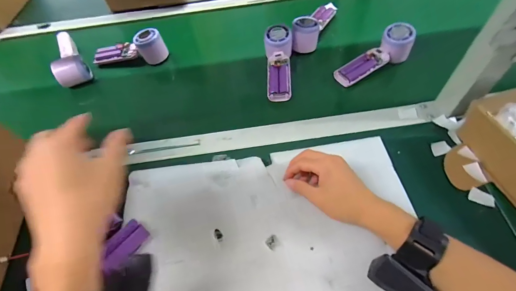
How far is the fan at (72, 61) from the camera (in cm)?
59.9
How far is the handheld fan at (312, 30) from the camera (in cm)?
60.6
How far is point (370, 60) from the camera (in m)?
0.507
